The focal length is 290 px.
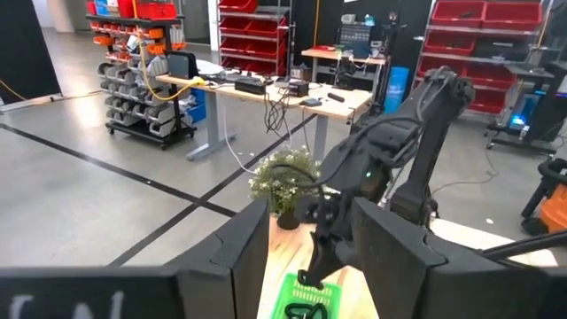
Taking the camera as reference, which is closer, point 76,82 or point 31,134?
point 31,134

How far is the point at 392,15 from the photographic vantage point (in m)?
4.28

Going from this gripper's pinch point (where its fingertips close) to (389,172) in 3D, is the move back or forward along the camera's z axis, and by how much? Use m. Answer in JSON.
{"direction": "forward", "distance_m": 0.321}

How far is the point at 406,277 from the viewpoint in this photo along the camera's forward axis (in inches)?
2.66

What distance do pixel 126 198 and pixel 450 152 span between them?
3.47 m

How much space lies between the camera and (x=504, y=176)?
2.97m

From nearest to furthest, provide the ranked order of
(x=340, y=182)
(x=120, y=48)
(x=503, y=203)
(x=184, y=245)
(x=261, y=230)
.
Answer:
(x=261, y=230) → (x=340, y=182) → (x=184, y=245) → (x=503, y=203) → (x=120, y=48)

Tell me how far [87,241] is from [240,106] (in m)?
2.91

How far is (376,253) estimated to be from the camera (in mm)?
83

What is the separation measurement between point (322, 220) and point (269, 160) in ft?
1.03

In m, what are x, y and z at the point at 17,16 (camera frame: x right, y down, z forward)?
(-3.191, -1.729, 3.387)

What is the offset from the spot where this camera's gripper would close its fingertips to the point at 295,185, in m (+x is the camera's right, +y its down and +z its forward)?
(0.010, 0.031, 0.499)

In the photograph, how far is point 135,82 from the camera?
2875 mm

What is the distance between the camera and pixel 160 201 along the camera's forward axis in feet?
7.46

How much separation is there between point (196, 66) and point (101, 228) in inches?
59.95

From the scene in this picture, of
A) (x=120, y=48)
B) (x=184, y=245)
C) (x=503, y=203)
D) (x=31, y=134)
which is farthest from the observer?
(x=31, y=134)

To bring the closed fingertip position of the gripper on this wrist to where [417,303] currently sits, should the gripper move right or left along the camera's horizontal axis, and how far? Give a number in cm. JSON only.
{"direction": "right", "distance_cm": 1.9}

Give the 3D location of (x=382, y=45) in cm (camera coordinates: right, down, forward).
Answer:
(149.8, -180.8, 443.3)

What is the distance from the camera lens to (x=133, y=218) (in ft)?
6.80

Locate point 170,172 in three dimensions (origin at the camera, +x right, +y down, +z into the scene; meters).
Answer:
(-1.076, 0.096, 2.668)

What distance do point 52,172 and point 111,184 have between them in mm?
621

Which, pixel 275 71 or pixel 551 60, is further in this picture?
pixel 275 71

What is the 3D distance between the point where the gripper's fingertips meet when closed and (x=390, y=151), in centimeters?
33.3

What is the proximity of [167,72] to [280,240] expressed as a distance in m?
2.52

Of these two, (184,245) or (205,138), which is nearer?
(184,245)

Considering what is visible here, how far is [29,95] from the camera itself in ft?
11.96

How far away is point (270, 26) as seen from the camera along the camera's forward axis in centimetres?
502.8
